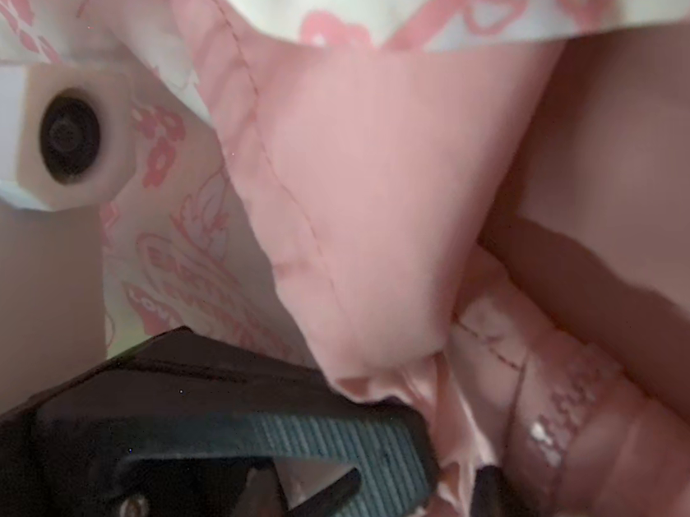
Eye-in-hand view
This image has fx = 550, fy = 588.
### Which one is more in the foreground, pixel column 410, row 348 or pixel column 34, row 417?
Pixel column 410, row 348.

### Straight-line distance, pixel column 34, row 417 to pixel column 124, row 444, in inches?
0.8 inches.

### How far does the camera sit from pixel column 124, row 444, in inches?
4.7 inches.

